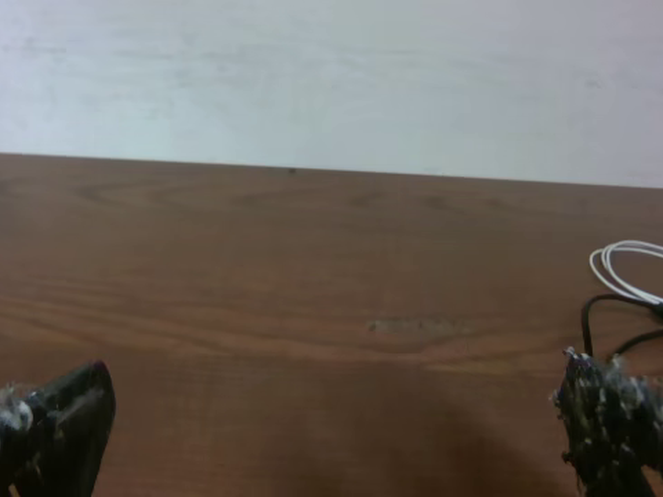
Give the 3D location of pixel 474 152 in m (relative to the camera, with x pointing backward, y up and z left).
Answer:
(-0.594, 0.127, -0.189)

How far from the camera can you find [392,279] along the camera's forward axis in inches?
16.25

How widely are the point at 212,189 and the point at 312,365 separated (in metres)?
0.313

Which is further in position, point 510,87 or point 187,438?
point 510,87

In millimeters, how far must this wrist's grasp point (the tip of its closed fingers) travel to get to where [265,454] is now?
194

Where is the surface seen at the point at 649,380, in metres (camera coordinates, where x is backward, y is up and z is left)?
(-0.320, -0.094, -0.228)

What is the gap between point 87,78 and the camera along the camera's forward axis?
57.3 centimetres

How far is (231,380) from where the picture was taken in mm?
310

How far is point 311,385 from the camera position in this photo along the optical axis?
0.307m

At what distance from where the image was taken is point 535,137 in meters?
0.578

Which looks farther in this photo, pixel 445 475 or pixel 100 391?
pixel 445 475

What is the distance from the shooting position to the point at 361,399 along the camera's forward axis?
11.80 inches

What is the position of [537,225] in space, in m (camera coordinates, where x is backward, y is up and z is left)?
(-0.504, 0.026, -0.232)

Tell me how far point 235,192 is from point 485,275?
1.010 ft

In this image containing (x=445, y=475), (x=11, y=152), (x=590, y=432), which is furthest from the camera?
(x=11, y=152)

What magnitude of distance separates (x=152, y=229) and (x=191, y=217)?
0.045 meters

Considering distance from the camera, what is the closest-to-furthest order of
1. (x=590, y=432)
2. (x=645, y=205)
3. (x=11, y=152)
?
(x=590, y=432)
(x=645, y=205)
(x=11, y=152)

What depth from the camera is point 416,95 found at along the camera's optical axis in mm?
561

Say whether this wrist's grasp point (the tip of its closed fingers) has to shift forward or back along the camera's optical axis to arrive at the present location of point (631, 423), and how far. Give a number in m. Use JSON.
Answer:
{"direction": "back", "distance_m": 0.021}

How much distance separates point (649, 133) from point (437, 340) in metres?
0.445

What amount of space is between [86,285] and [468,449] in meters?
0.334

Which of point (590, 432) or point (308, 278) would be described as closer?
point (590, 432)

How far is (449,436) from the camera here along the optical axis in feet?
0.911

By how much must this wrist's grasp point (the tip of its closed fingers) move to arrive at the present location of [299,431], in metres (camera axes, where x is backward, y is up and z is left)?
(-0.183, -0.079, 0.019)

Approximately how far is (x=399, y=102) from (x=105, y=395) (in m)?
0.537

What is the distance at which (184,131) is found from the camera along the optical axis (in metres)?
0.603

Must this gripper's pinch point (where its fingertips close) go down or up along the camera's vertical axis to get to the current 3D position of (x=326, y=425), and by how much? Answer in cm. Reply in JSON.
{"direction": "down", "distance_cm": 7.7}
